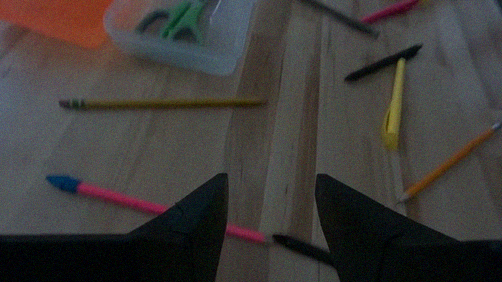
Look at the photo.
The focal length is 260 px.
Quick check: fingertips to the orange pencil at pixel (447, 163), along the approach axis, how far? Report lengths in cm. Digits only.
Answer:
14.0
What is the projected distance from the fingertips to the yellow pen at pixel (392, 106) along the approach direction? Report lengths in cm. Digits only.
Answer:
18.1
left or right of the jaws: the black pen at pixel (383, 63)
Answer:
right
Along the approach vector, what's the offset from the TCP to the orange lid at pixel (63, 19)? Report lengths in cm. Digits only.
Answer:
19.3
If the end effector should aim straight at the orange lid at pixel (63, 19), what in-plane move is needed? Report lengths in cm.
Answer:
left 20.8, up 8.8
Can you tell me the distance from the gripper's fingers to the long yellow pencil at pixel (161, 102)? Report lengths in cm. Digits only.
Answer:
17.1
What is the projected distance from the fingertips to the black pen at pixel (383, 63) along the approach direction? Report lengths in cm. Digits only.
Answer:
23.1
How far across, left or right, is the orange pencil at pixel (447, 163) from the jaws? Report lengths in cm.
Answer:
right 18.9
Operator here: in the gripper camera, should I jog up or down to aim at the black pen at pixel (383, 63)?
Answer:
up
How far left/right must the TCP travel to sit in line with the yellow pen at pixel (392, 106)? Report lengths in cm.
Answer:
right 14.4
